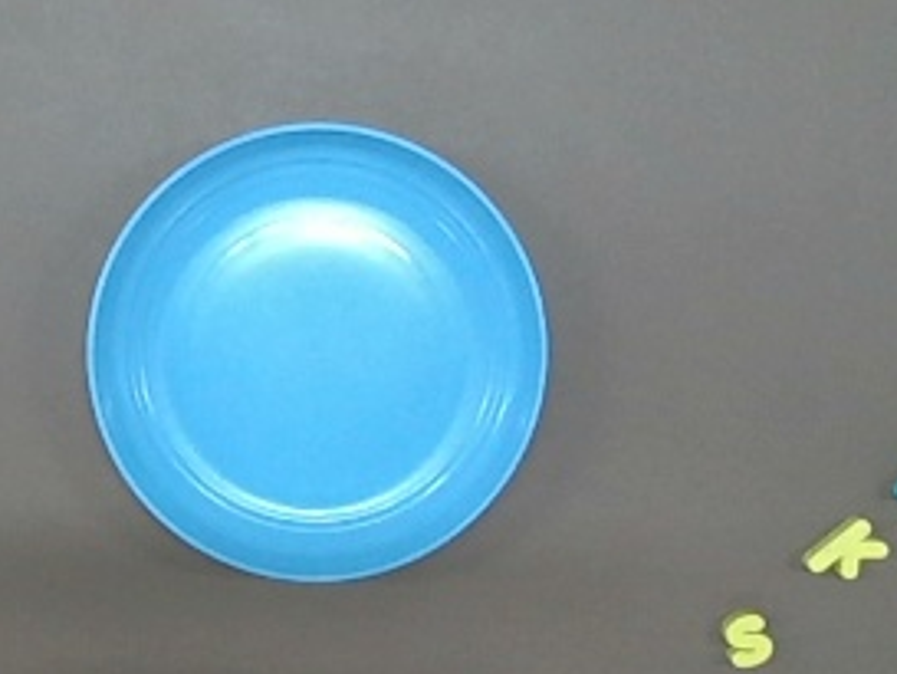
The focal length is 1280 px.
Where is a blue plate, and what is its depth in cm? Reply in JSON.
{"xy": [313, 350], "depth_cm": 56.5}
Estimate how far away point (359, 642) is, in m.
0.586
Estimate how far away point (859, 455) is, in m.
0.577
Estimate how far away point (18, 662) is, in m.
0.587
